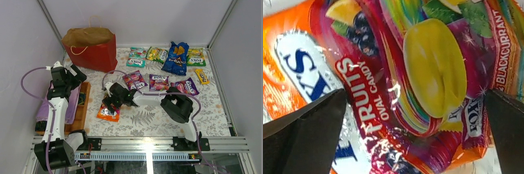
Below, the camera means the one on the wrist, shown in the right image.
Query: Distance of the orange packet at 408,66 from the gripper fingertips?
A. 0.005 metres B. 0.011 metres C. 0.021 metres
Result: C
